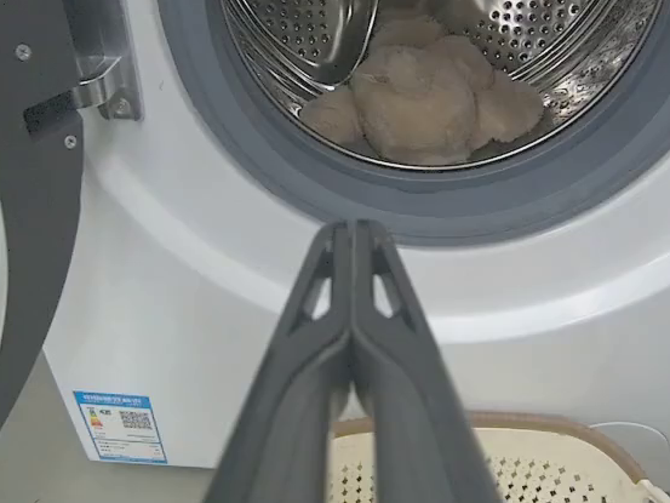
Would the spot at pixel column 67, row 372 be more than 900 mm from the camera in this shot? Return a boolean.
false
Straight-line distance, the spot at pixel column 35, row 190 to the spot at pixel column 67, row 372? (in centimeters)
25.9 cm
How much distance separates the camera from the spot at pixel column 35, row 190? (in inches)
12.7 in
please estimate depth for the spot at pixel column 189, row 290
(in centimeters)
45.5 cm
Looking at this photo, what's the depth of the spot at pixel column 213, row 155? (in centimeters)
40.3 cm
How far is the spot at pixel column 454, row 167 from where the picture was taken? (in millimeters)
479 mm
